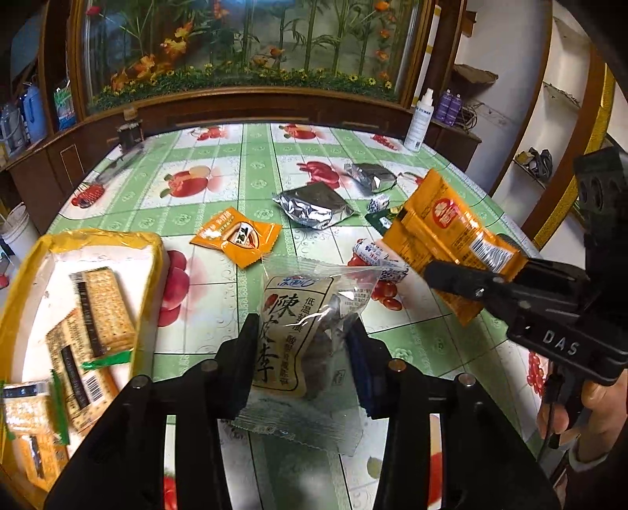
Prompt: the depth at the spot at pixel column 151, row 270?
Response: 167mm

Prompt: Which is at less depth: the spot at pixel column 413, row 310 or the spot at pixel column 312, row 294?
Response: The spot at pixel column 312, row 294

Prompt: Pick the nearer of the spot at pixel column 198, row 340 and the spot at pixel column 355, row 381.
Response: The spot at pixel column 355, row 381

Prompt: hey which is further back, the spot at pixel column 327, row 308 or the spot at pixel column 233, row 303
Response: The spot at pixel column 233, row 303

